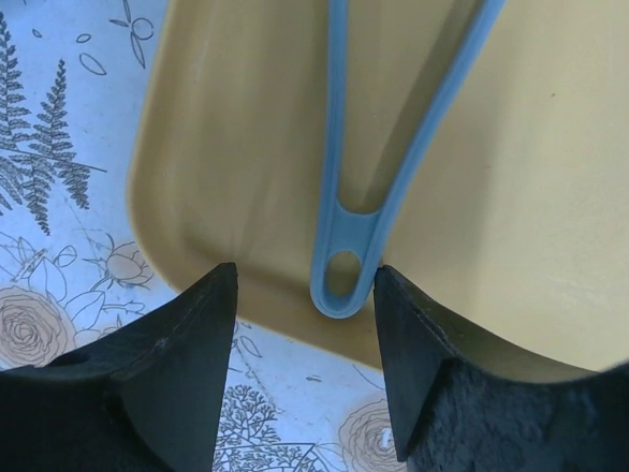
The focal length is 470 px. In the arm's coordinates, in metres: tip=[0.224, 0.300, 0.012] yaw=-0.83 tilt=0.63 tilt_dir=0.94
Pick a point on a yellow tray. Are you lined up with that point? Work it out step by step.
Yellow tray: at (575, 231)
Spot straight below the gripper: (307, 270)
Error right in the picture ~ 0.083 m
Error up in the picture ~ 0.016 m
Picture right, in the arm's axes = (cos(yaw), sin(yaw)) = (cos(-0.83), sin(-0.83)) = (0.675, -0.738)
Picture up, in the arm's axes = (-sin(yaw), cos(yaw)) = (0.738, 0.675)
Move = error right * picture right + error up * picture up = 0.083 * (0.675, -0.738) + 0.016 * (0.738, 0.675) = (0.068, -0.050) m
Goal = tip + move = (0.224, 0.300) + (0.068, -0.050) = (0.292, 0.250) m
Distance to move = sqrt(0.068**2 + (-0.050)**2) = 0.084 m
Lined up (within 0.02 m)? 0.084 >= 0.02, so no
